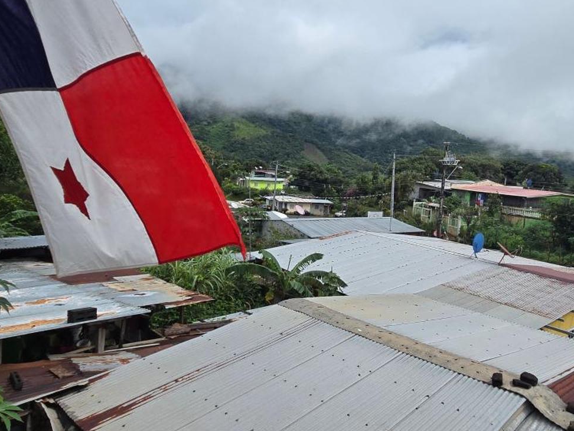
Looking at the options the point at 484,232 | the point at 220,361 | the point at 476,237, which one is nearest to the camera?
the point at 220,361

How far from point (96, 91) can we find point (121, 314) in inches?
268

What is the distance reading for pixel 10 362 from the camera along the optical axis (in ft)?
29.8

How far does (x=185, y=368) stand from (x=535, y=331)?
470 cm

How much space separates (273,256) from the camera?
12998 millimetres

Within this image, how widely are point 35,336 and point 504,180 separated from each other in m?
74.1

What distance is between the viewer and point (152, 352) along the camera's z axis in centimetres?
754

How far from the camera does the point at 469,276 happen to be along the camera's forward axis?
1266 centimetres

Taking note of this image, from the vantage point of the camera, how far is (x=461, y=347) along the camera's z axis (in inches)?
224

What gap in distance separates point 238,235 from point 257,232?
20.3 metres

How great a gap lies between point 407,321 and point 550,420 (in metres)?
2.73

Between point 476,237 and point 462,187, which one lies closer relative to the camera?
point 476,237

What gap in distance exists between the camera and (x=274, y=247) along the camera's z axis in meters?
17.5

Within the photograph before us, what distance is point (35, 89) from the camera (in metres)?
2.49

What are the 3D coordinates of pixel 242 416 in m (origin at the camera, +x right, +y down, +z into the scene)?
(-0.37, 1.83, 4.74)

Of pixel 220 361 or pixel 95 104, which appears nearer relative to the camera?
pixel 95 104

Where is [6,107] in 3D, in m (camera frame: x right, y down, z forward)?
(-1.28, -0.51, 2.46)

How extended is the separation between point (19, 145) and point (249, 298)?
9893 millimetres

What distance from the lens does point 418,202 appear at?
162 ft

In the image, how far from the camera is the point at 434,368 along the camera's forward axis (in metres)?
4.94

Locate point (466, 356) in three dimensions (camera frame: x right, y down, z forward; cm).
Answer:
(198, 152, 527)

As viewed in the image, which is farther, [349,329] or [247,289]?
[247,289]

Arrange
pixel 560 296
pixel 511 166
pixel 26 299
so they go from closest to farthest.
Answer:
pixel 26 299
pixel 560 296
pixel 511 166
